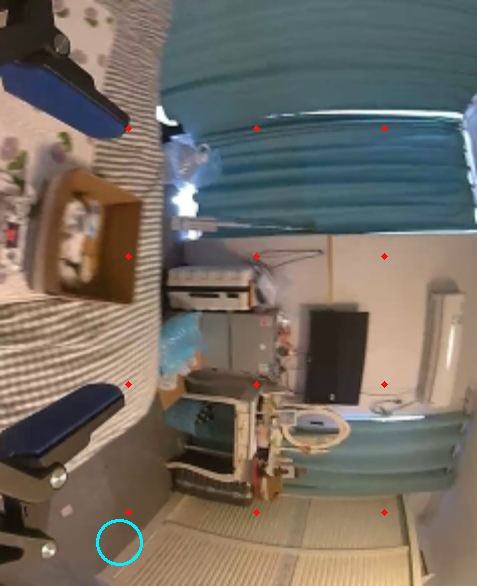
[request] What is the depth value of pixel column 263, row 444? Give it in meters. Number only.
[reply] 2.06
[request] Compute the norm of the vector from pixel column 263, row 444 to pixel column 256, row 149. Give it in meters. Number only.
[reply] 2.29
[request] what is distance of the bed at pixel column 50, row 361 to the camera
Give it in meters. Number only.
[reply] 0.49
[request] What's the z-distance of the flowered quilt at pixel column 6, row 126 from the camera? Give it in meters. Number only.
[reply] 0.35
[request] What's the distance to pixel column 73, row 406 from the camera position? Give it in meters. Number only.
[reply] 0.09
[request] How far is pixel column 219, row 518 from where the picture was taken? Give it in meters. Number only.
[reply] 1.99
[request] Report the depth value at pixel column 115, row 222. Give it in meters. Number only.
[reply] 0.61
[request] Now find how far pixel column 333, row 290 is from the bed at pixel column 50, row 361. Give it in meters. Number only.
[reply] 1.98
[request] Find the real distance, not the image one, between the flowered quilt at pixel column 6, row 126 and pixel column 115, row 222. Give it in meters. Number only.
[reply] 0.32
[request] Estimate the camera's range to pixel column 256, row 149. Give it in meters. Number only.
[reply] 2.24
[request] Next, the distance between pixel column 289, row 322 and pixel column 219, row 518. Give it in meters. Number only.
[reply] 1.74
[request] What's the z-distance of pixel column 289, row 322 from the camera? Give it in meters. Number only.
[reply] 2.21
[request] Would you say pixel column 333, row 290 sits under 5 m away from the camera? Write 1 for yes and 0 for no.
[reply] 1
